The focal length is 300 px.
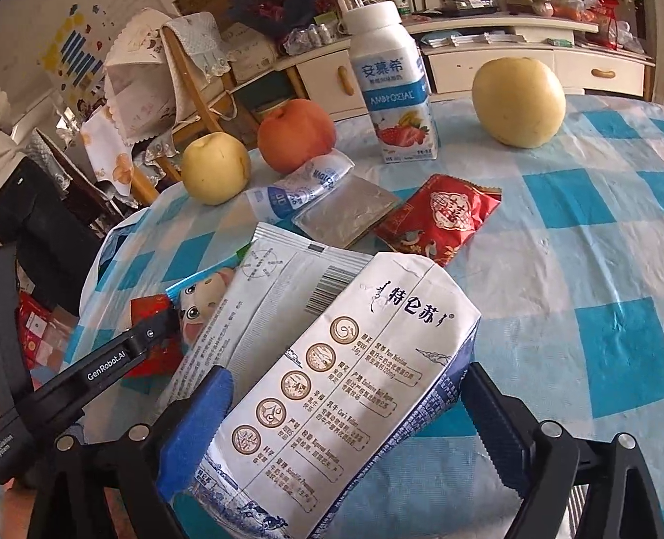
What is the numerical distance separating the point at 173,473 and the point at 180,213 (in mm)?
373

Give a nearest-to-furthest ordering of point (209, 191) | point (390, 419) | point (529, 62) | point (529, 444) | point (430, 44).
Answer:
point (529, 444) → point (390, 419) → point (529, 62) → point (209, 191) → point (430, 44)

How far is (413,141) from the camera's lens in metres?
0.222

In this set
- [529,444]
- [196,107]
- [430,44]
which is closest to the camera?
[529,444]

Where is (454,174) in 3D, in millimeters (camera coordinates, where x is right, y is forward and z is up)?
(92, 209, 74)

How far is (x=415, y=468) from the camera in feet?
0.344

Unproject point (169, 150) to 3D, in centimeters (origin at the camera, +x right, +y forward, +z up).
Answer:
(-80.9, 126.5, 59.7)

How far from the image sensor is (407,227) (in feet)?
0.552

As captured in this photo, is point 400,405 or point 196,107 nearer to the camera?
point 400,405

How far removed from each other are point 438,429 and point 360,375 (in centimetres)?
5.0

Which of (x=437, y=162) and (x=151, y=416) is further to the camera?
(x=437, y=162)

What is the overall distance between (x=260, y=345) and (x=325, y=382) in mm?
48

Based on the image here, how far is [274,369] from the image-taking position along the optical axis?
0.107 metres

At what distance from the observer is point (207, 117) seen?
116.3 centimetres

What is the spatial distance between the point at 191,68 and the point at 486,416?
144.4 cm

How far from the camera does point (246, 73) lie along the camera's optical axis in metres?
1.263

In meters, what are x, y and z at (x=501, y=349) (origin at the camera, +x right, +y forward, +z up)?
(0.079, 0.122, -0.037)

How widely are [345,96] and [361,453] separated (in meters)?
1.388

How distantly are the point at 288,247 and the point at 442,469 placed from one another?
0.141 metres

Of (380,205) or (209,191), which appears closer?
(380,205)

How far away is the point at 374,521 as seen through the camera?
0.311 ft

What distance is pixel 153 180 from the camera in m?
1.322

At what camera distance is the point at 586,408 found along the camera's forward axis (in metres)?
0.086
